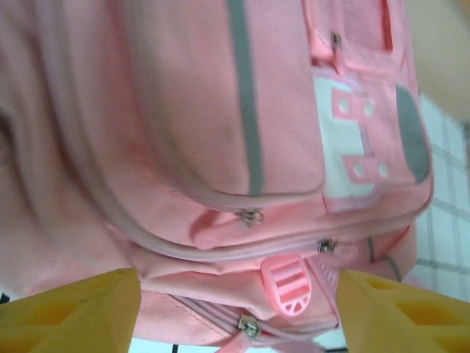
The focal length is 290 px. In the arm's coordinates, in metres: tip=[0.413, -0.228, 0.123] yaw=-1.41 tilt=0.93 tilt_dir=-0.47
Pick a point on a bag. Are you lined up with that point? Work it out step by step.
Bag: pixel (229, 148)
Going straight down, the gripper lands at: (154, 271)
Error right in the image: about 0.020 m
Error up in the image: about 0.059 m
Image right, in the arm's axes = (cos(yaw), sin(yaw)) = (cos(-1.41), sin(-1.41)) = (0.160, -0.987)
Image up, in the arm's axes = (-sin(yaw), cos(yaw)) = (0.987, 0.160)
Move = error right * image right + error up * image up = 0.020 * (0.160, -0.987) + 0.059 * (0.987, 0.160) = (0.061, -0.010) m
Target = tip + move = (0.413, -0.228) + (0.061, -0.010) = (0.474, -0.238) m
Distance to move = sqrt(0.061^2 + (-0.010)^2) = 0.062 m
Lined up (within 0.02 m)? 0.062 >= 0.02, so no
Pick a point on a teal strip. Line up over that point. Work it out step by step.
Teal strip: pixel (255, 187)
Going straight down, the gripper lands at: (154, 271)
Error right in the image: about 0.036 m
Error up in the image: about 0.042 m
Image right, in the arm's axes = (cos(yaw), sin(yaw)) = (cos(-1.41), sin(-1.41)) = (0.160, -0.987)
Image up, in the arm's axes = (-sin(yaw), cos(yaw)) = (0.987, 0.160)
Move = error right * image right + error up * image up = 0.036 * (0.160, -0.987) + 0.042 * (0.987, 0.160) = (0.047, -0.029) m
Target = tip + move = (0.413, -0.228) + (0.047, -0.029) = (0.460, -0.257) m
Distance to move = sqrt(0.047^2 + (-0.029)^2) = 0.055 m
Lined up before moving (within 0.02 m)? 0.055 >= 0.02, so no
